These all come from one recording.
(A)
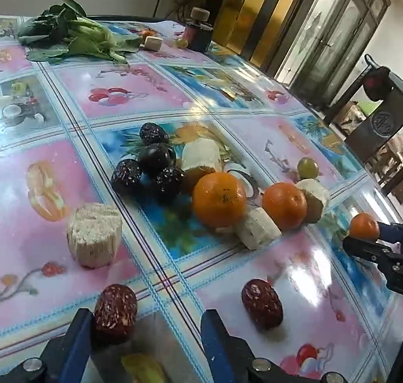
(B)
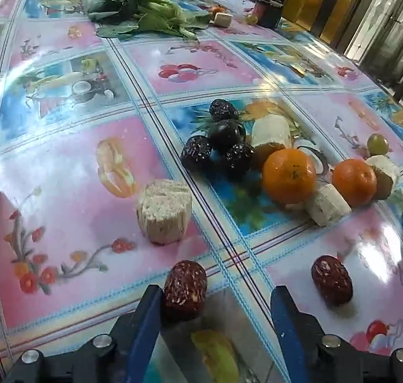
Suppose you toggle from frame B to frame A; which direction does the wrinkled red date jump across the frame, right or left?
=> left
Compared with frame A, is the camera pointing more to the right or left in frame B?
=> left
